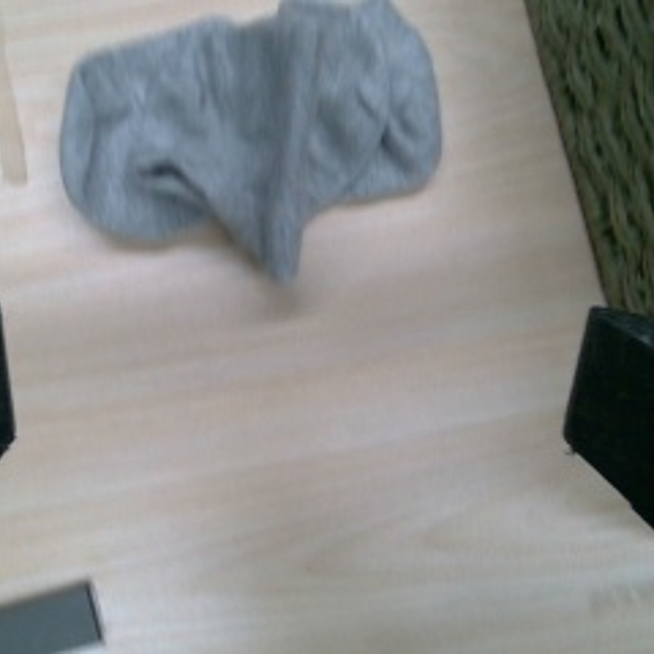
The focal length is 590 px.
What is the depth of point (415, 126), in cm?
22.2
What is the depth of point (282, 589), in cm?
20.7
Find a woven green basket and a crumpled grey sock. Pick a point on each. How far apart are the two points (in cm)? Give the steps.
Woven green basket: at (652, 164), depth ≈ 18.3 cm
Crumpled grey sock: at (257, 129), depth ≈ 22.0 cm
Offset in the image plane ≈ 12.5 cm
Depth offset = 22.0 − 18.3 = 3.7 cm
Total distance = √(offset in the image plane² + depth offset²) = √(12.5² + 3.7²) = 13.0 cm
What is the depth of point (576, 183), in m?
0.221
